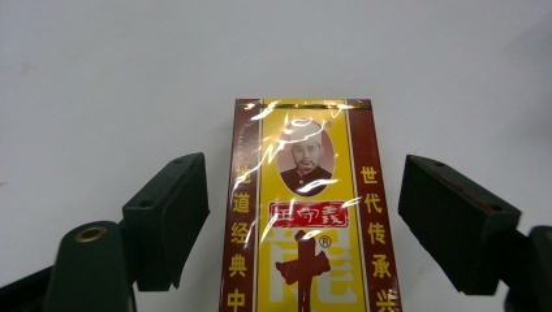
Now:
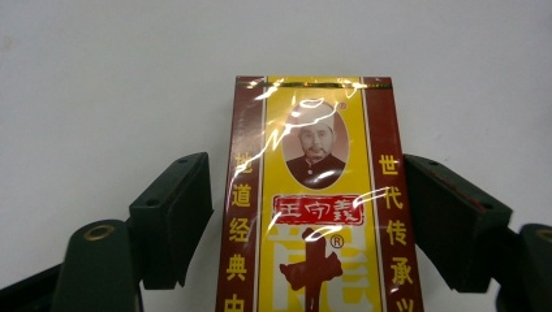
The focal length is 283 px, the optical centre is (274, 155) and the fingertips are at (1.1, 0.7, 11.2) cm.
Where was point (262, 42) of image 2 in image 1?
[258, 68]
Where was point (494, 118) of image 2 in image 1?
[463, 134]
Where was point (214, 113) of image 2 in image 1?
[213, 131]
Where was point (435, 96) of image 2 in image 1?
[411, 115]
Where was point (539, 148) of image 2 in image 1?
[503, 160]
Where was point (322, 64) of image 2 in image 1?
[313, 87]
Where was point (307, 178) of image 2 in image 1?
[299, 187]
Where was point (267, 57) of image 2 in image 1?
[263, 82]
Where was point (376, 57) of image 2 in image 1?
[360, 81]
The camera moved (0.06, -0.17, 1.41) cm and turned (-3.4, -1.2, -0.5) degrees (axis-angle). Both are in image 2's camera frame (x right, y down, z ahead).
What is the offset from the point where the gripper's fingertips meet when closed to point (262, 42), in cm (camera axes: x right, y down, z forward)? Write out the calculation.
Match in image 1: (258, 68)
Lens distortion: small
With the camera's turn undone = (258, 68) rotated by (3.4, 1.2, 0.5) degrees = (265, 49)
Parallax in y = 49 - 42 = 7 px, too small to triangulate
Depth by eye ≈ 14.5 cm
Right of the camera = (x - centre x) * depth / focal length = (262 - 274) * 14.5 / 283 = -0.6 cm
Down from the camera = (y - centre y) * depth / focal length = (42 - 155) * 14.5 / 283 = -5.8 cm
From the fingertips = (right, down, depth) - fingertips = (-0.6, -5.8, 14.5) - (1.1, 0.7, 11.2) = (-1.7, -6.5, 3.3) cm
Between the fingers? no
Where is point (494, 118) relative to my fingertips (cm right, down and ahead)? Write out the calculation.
Match in image 1: (463, 134)
Lens distortion: small
With the camera's turn undone = (463, 134) rotated by (3.4, 1.2, 0.5) degrees = (473, 118)
Parallax in x = 473 - 494 = -21 px
Pixels from centre = 473 - 274 = 199 px
Depth = (focal length * move right - pixels from centre * move ahead) / parallax = (283 * 0.06 - 199 * 1.41) / (-21) = (16.98 - 280.59) / (-21) = -263.61 / (-21) = 12.6 cm
Right of the camera = (x - centre x) * depth / focal length = (494 - 274) * 12.6 / 283 = 9.8 cm
Down from the camera = (y - centre y) * depth / focal length = (118 - 155) * 12.6 / 283 = -1.6 cm
From the fingertips = (right, down, depth) - fingertips = (9.8, -1.6, 12.6) - (1.1, 0.7, 11.2) = (8.7, -2.3, 1.4) cm
Between the fingers? no
